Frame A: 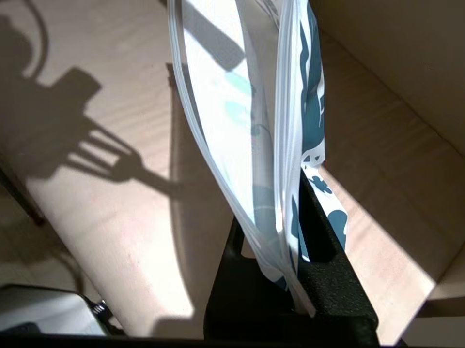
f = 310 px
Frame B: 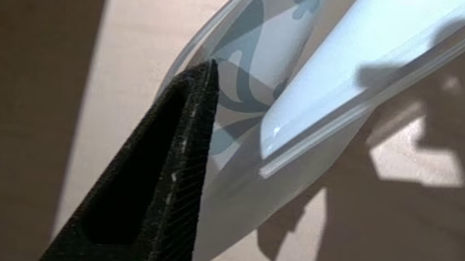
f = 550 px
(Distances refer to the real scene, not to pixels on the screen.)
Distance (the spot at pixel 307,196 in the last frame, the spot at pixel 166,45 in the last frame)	10.1 cm
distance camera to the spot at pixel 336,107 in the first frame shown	33.1 cm
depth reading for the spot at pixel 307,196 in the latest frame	24.8 cm
